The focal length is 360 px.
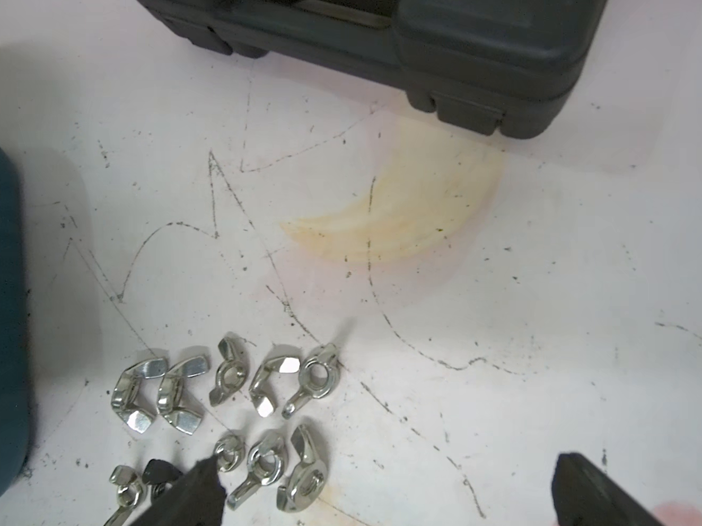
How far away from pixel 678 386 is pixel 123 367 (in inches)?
11.38

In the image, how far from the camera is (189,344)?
214 millimetres

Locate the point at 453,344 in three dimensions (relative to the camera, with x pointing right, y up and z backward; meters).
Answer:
(0.051, -0.037, -0.171)

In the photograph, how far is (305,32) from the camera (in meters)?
0.17

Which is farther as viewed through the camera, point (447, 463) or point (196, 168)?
point (196, 168)

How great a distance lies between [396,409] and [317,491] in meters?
0.05

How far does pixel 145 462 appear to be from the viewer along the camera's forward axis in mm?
214

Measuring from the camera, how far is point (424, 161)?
0.19 metres

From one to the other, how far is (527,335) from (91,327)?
252mm

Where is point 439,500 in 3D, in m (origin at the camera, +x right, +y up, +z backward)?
(0.043, -0.106, -0.164)

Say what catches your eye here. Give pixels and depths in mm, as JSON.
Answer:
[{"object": "black hard case", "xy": [496, 25], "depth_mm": 120}]

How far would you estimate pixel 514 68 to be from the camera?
123mm

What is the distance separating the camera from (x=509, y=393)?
0.16 metres

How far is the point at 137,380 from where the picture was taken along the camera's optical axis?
0.21m

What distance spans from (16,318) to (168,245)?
0.342 ft

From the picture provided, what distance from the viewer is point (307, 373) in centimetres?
18.6

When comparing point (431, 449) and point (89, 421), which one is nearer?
point (431, 449)

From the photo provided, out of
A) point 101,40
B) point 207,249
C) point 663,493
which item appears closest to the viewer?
point 663,493
